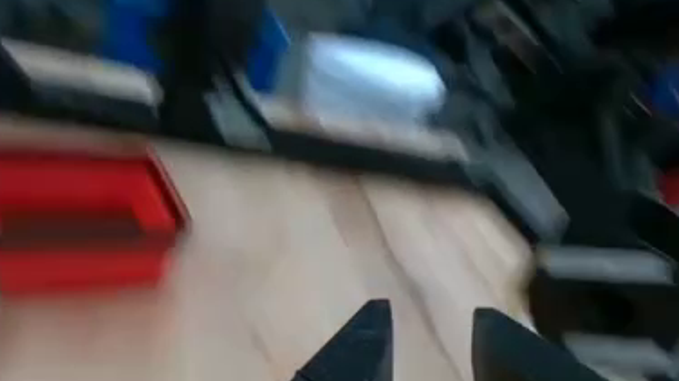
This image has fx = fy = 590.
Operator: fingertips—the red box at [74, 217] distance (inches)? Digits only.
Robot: 14.9
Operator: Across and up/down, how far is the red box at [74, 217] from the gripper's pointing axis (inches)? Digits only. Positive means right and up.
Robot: -8.9, -3.2
